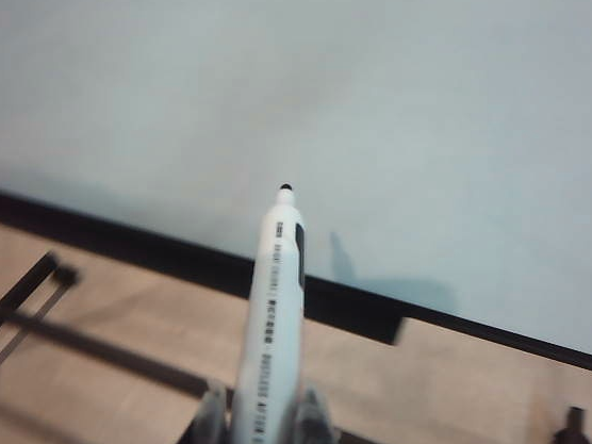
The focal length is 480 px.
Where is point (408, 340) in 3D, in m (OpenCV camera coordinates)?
(0.086, 0.090, 0.369)

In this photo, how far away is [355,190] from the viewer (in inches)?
13.48

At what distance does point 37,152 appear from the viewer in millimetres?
526

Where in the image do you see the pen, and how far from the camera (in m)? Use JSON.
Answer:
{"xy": [276, 291], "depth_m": 0.117}

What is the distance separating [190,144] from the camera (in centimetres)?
42.0

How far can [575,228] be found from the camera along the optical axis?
285 mm

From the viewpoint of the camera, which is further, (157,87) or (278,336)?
(157,87)

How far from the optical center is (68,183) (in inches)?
19.75

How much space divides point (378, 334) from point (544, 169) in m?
0.156

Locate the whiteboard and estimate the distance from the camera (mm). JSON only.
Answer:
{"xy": [385, 87], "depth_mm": 326}

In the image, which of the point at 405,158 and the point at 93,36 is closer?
the point at 405,158

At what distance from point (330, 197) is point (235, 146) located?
9.5 cm

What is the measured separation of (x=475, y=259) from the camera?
0.312m

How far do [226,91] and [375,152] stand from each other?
142 mm

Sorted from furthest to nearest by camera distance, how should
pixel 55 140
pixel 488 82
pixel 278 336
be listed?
pixel 55 140, pixel 488 82, pixel 278 336

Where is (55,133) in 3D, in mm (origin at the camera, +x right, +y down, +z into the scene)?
(-250, -92, 510)

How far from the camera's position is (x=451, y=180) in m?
0.310

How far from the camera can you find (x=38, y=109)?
52.3 cm

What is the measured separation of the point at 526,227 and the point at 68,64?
0.454 m
